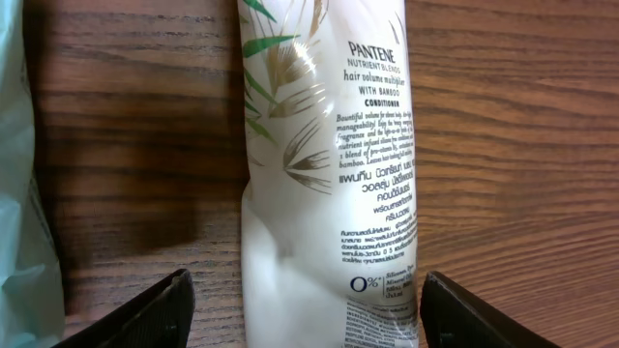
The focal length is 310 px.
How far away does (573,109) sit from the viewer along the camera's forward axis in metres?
0.162

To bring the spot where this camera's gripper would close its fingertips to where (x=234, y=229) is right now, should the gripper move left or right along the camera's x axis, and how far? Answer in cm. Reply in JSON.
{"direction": "left", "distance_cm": 2.7}

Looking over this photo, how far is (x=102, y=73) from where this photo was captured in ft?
0.314

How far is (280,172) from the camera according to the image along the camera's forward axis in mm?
83

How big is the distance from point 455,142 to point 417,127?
0.073 feet

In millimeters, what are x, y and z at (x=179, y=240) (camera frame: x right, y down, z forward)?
(-45, 24, 112)

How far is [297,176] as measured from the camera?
0.266 ft

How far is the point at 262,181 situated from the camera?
0.089 m

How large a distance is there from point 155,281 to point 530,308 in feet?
0.658

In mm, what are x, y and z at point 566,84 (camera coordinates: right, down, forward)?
(131, -45, 157)

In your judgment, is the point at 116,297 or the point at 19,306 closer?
the point at 19,306

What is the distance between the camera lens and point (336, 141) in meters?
0.078

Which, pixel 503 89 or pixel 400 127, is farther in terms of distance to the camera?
pixel 503 89

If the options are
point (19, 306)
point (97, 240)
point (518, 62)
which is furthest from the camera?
point (518, 62)

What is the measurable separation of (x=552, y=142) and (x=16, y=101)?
21.7cm

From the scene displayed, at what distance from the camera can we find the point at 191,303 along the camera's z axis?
0.312ft

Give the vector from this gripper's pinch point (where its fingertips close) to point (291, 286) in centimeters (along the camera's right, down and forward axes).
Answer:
(-0.4, -0.1, -0.2)

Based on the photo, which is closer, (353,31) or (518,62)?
(353,31)

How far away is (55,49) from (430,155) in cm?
14.0

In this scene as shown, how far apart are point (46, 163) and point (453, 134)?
15.3cm

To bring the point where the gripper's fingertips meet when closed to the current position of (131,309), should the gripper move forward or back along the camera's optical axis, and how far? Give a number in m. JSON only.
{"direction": "back", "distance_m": 0.027}

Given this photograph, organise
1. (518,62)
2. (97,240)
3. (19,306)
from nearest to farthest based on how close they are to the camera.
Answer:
(19,306) < (97,240) < (518,62)

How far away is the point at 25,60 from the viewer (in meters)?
0.089

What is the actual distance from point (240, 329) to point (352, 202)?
8.1 cm

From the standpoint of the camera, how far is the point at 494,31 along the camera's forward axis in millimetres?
138

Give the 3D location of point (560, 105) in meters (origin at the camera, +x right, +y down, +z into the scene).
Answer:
(0.130, -0.034, 0.158)

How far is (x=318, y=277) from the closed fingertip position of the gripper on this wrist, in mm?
10
